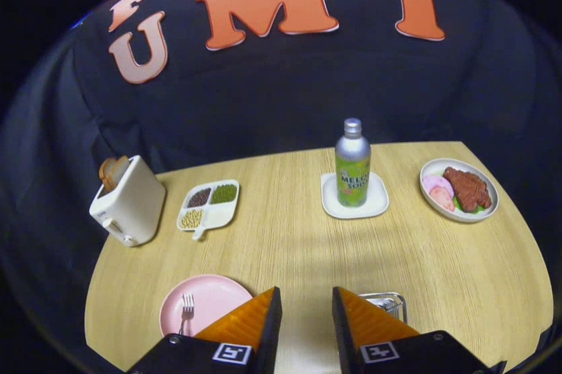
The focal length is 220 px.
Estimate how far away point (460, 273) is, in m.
0.294
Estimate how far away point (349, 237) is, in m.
0.390
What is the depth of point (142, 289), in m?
0.347
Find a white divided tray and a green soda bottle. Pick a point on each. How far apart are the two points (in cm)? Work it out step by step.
White divided tray: at (216, 218), depth ≈ 45.9 cm
Green soda bottle: at (353, 151), depth ≈ 33.0 cm
Offset across the image ≈ 30.4 cm
Depth offset = 45.9 − 33.0 = 12.9 cm
Straight-line distance = √(offset across the image² + depth offset²) = √(30.4² + 12.9²) = 33.0 cm
